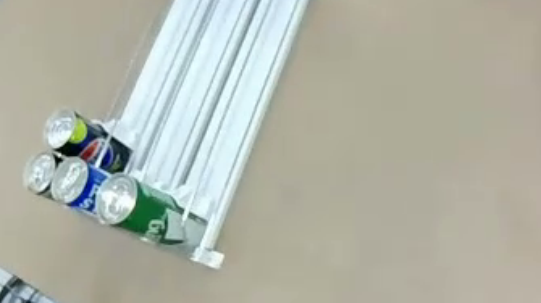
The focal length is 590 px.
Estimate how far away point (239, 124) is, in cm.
69.3
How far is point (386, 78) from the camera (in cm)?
63.1
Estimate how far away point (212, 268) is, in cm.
64.8
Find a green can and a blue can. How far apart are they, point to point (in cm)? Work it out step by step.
Green can: at (128, 205), depth: about 55.0 cm
Blue can: at (78, 181), depth: about 59.2 cm
Gap in the image plane: about 6.6 cm
Depth gap = 59.2 - 55.0 = 4.2 cm
Distance = sqrt(gap in the image plane^2 + depth gap^2) = sqrt(6.6^2 + 4.2^2) = 7.8 cm
